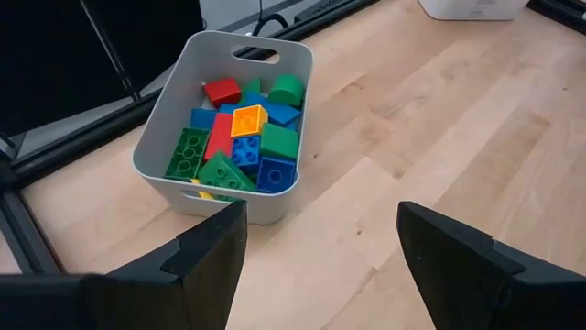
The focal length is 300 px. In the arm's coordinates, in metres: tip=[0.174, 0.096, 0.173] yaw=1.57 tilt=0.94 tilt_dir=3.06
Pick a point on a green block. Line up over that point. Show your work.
Green block: at (279, 138)
Where the gripper would land: (284, 304)
Error right in the image ≈ -0.011 m
Error up in the image ≈ 0.148 m
Image right, in the arm's axes = (cos(yaw), sin(yaw)) = (cos(1.57), sin(1.57)) = (0.001, 1.000)
Image up, in the arm's axes = (-sin(yaw), cos(yaw)) = (-1.000, 0.001)
Move = error right × image right + error up × image up = -0.011 × (0.001, 1.000) + 0.148 × (-1.000, 0.001) = (-0.148, -0.011) m
Target = tip + move = (0.174, 0.096) + (-0.148, -0.011) = (0.026, 0.085) m
Distance to move = √((-0.148)² + (-0.011)²) = 0.148 m
Lined up already (within 0.02 m)? 0.148 ≥ 0.02, so no
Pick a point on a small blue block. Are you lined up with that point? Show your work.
Small blue block: at (244, 145)
Where the gripper would land: (284, 304)
Error right in the image ≈ -0.046 m
Error up in the image ≈ 0.143 m
Image right, in the arm's axes = (cos(yaw), sin(yaw)) = (cos(1.57), sin(1.57)) = (0.001, 1.000)
Image up, in the arm's axes = (-sin(yaw), cos(yaw)) = (-1.000, 0.001)
Move = error right × image right + error up × image up = -0.046 × (0.001, 1.000) + 0.143 × (-1.000, 0.001) = (-0.143, -0.046) m
Target = tip + move = (0.174, 0.096) + (-0.143, -0.046) = (0.031, 0.050) m
Distance to move = √((-0.143)² + (-0.046)²) = 0.150 m
Lined up (within 0.02 m)? 0.150 ≥ 0.02, so no
